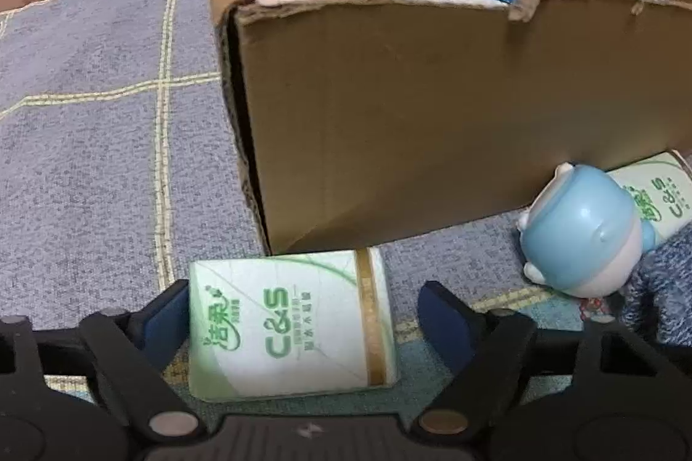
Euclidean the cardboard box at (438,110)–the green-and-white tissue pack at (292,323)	0.075m
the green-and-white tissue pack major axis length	0.062m
